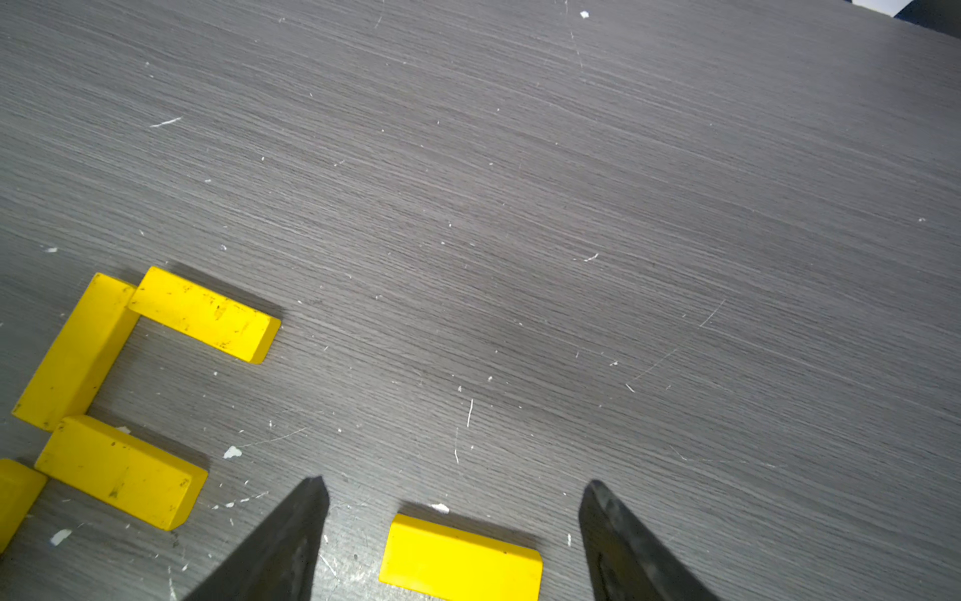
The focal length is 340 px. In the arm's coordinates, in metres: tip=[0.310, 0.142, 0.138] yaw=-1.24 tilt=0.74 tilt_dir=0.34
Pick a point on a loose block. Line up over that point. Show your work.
Loose block: pixel (461, 559)
Going straight down, the gripper lands at: (470, 443)
Gap right in the picture ≈ -0.004 m
Gap up in the picture ≈ -0.056 m
Picture right, in the arm's axes = (cos(yaw), sin(yaw)) = (cos(-1.24), sin(-1.24)) = (0.325, -0.946)
Picture up, in the arm's axes = (-sin(yaw), cos(yaw)) = (0.946, 0.325)
Move = gap right × picture right + gap up × picture up = -0.004 × (0.325, -0.946) + (-0.056) × (0.946, 0.325) = (-0.054, -0.014) m
Goal = tip + move = (0.310, 0.142) + (-0.054, -0.014) = (0.256, 0.128) m
Distance to move = √((-0.054)² + (-0.014)²) = 0.056 m
Already lined up (within 0.02 m)? 0.056 ≥ 0.02, so no
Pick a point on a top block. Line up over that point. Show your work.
Top block: pixel (203, 314)
Going straight down, the gripper lands at: (470, 443)
Gap right in the picture ≈ -0.175 m
Gap up in the picture ≈ 0.073 m
Picture right, in the arm's axes = (cos(yaw), sin(yaw)) = (cos(-1.24), sin(-1.24)) = (0.325, -0.946)
Picture up, in the arm's axes = (-sin(yaw), cos(yaw)) = (0.946, 0.325)
Move = gap right × picture right + gap up × picture up = -0.175 × (0.325, -0.946) + 0.073 × (0.946, 0.325) = (0.012, 0.189) m
Goal = tip + move = (0.310, 0.142) + (0.012, 0.189) = (0.322, 0.331) m
Distance to move = √(0.012² + 0.189²) = 0.189 m
Already lined up (within 0.02 m)? 0.189 ≥ 0.02, so no
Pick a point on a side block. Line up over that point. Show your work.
Side block: pixel (73, 353)
Going straight down, the gripper lands at: (470, 443)
Gap right in the picture ≈ -0.251 m
Gap up in the picture ≈ 0.048 m
Picture right, in the arm's axes = (cos(yaw), sin(yaw)) = (cos(-1.24), sin(-1.24)) = (0.325, -0.946)
Picture up, in the arm's axes = (-sin(yaw), cos(yaw)) = (0.946, 0.325)
Move = gap right × picture right + gap up × picture up = -0.251 × (0.325, -0.946) + 0.048 × (0.946, 0.325) = (-0.036, 0.253) m
Goal = tip + move = (0.310, 0.142) + (-0.036, 0.253) = (0.274, 0.395) m
Distance to move = √((-0.036)² + 0.253²) = 0.256 m
Already lined up (within 0.02 m)? 0.256 ≥ 0.02, so no
